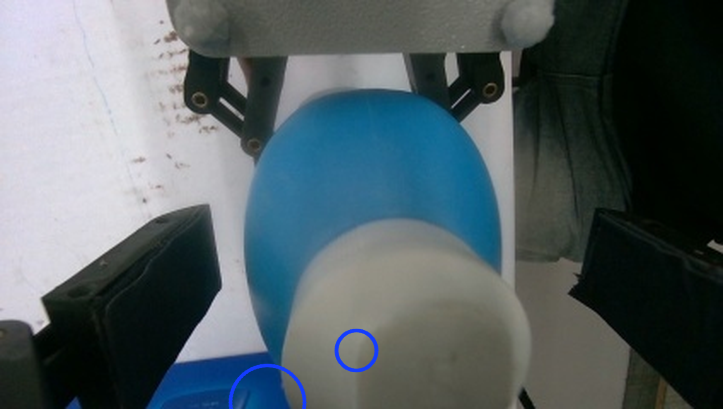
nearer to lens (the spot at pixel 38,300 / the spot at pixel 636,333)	The spot at pixel 636,333.
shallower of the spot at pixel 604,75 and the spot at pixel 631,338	The spot at pixel 631,338.
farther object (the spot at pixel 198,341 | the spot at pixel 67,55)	The spot at pixel 198,341.
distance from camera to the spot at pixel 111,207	11.4 inches.
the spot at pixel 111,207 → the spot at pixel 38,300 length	4.4 inches.
